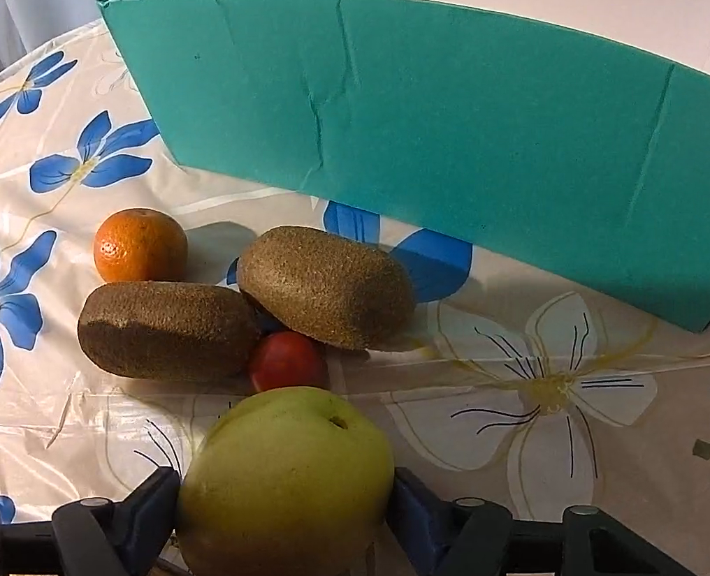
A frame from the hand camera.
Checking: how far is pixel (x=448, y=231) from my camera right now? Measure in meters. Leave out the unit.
0.22

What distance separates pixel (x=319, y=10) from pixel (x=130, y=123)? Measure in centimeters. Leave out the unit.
21

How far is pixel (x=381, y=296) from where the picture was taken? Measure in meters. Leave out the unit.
0.18

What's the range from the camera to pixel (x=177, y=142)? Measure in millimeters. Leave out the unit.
261

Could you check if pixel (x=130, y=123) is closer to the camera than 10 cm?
No.

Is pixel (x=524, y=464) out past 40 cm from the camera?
No.

